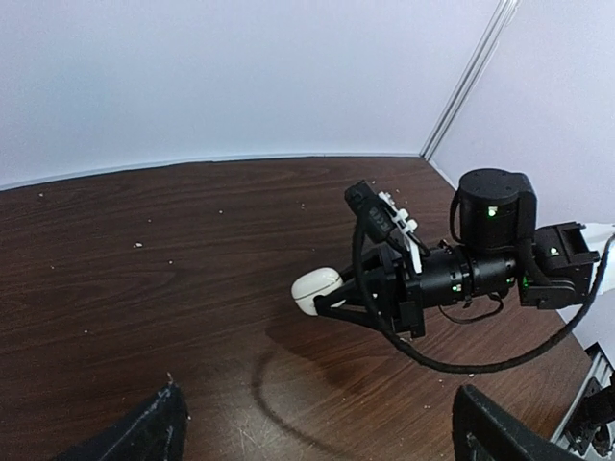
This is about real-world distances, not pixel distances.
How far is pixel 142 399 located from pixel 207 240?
0.768ft

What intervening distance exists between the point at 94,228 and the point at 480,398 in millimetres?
482

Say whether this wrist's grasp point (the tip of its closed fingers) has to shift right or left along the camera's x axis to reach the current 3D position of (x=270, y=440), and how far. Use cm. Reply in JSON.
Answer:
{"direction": "left", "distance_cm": 4.8}

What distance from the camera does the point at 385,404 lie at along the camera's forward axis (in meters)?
0.348

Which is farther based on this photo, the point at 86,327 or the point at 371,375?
the point at 371,375

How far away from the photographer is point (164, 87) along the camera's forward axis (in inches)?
17.38

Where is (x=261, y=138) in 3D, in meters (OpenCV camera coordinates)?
(-0.107, -0.200, 0.612)

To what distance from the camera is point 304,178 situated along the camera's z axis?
612mm

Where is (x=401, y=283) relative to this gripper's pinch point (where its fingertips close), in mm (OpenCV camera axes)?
(76, -13, 191)

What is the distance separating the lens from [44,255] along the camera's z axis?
0.329 meters

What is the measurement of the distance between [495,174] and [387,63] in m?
0.468

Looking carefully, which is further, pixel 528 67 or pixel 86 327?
pixel 528 67

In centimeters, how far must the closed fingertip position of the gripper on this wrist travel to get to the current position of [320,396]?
27.3

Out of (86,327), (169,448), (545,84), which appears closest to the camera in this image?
(169,448)

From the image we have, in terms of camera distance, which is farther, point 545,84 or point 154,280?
point 545,84

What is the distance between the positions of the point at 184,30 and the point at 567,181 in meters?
0.816

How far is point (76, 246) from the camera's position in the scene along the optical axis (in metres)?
0.358

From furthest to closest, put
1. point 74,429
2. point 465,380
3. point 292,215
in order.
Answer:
point 292,215
point 465,380
point 74,429

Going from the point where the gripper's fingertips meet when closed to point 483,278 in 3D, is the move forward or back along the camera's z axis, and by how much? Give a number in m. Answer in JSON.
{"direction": "forward", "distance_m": 0.186}

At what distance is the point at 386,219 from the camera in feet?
0.906

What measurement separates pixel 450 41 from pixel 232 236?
0.666 metres

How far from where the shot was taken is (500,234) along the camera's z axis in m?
0.253

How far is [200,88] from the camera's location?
474 mm

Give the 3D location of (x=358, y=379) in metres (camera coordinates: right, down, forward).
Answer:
(0.051, 0.169, 0.364)

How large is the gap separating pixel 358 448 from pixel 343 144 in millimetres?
620

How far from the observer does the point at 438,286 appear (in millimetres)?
285

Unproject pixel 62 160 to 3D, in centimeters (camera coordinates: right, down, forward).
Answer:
(-42.9, -13.4, 42.2)
